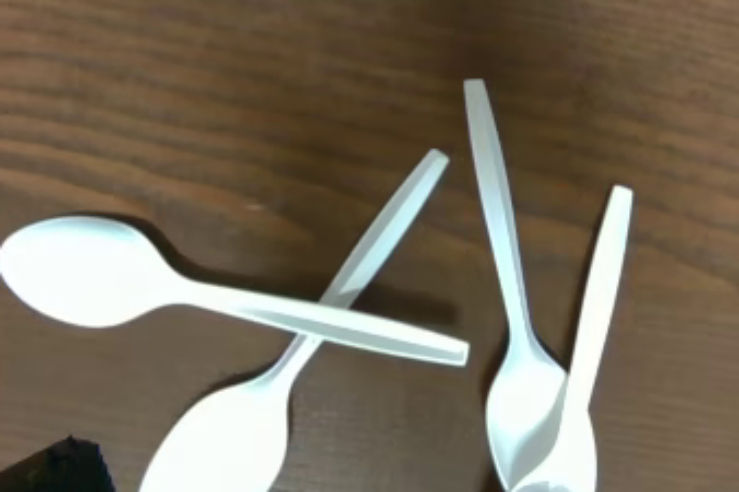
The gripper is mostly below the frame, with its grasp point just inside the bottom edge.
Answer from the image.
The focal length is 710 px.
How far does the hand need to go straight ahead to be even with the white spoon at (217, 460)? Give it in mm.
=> The white spoon at (217, 460): 104 millimeters.
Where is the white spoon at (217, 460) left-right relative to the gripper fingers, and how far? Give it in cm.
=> 7.0 centimeters left.
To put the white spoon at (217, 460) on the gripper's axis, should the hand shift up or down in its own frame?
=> The gripper should go down.
